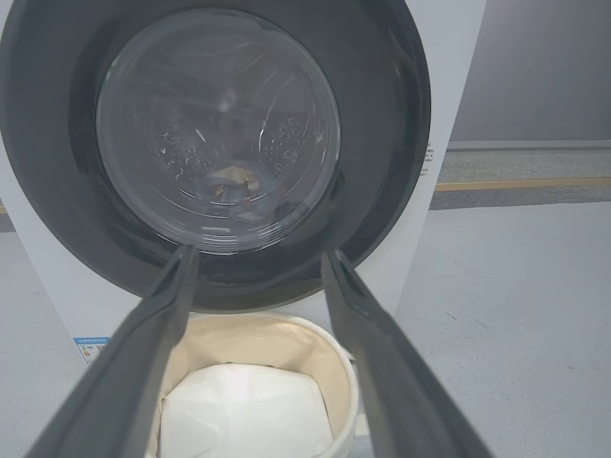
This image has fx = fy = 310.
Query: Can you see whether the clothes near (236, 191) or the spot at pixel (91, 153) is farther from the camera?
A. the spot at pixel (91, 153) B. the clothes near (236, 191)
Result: B
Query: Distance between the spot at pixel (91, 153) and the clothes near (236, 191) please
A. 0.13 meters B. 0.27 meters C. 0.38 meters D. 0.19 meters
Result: D
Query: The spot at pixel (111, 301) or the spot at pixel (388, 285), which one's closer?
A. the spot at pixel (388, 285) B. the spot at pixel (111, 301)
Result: B
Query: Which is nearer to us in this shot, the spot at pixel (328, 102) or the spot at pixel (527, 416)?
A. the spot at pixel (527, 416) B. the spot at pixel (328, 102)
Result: B
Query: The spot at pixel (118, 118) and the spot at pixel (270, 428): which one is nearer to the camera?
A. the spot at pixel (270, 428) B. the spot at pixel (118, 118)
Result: B
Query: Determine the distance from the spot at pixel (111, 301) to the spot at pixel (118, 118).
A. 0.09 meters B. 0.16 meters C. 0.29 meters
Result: C
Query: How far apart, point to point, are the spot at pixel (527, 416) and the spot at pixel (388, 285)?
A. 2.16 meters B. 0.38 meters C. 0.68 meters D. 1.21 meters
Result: B
